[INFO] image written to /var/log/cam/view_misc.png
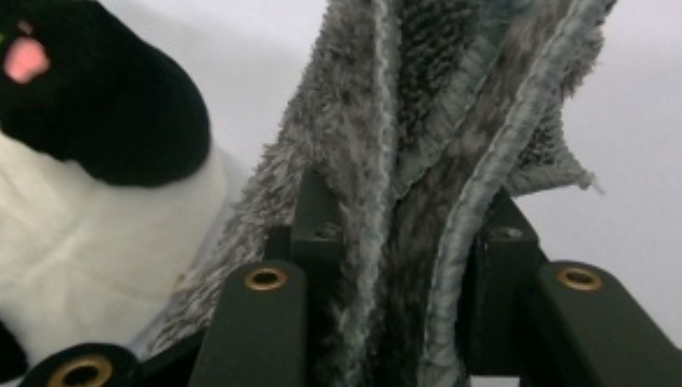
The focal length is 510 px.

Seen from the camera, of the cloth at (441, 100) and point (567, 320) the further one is the cloth at (441, 100).
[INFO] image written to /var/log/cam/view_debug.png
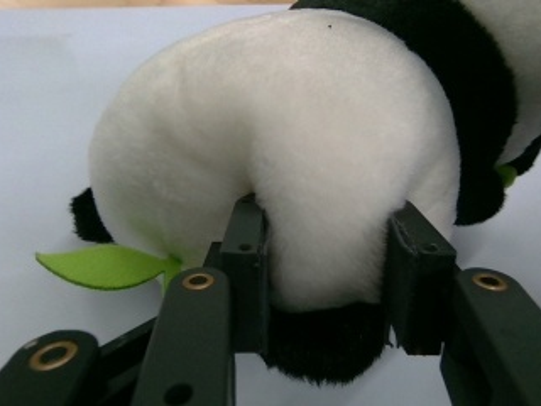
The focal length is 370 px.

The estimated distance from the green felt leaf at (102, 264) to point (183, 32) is 25 cm.
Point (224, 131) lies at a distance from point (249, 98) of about 1 cm.
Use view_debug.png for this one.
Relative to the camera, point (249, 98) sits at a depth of 9 cm.
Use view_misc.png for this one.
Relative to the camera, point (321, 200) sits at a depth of 9 cm.
